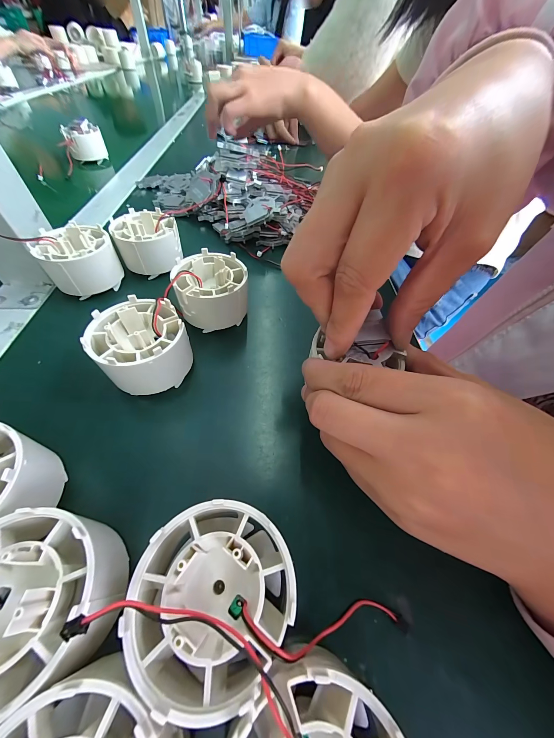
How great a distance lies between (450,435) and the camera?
0.083 metres

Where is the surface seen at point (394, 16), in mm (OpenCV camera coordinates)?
(189, -565, 414)

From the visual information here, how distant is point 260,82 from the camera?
299 mm

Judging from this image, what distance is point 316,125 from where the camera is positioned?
32.9 cm

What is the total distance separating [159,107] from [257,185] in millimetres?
2569

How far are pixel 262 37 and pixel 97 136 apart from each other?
5.982ft

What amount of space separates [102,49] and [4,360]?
2090mm

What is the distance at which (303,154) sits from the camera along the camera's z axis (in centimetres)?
53.1

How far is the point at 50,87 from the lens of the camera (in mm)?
833

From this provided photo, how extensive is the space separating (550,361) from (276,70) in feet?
1.337

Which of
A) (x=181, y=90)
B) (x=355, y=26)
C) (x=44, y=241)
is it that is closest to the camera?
(x=44, y=241)

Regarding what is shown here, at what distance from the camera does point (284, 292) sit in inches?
9.07

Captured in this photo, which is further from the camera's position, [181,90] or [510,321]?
[181,90]

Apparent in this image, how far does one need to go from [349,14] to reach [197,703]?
3.009ft

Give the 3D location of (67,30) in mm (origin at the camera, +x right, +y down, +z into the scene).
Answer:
(-1076, -1740, 1330)

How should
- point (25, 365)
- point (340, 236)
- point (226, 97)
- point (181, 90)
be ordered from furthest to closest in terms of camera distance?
point (181, 90)
point (226, 97)
point (25, 365)
point (340, 236)

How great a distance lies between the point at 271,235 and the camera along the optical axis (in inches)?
10.56

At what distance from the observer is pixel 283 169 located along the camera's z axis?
1.027ft

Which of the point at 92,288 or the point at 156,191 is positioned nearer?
the point at 92,288

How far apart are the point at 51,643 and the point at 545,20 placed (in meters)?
0.318

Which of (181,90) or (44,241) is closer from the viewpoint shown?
(44,241)

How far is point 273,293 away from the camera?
0.751 feet

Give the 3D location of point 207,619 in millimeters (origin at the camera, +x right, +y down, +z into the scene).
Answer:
(-19, 68, 71)
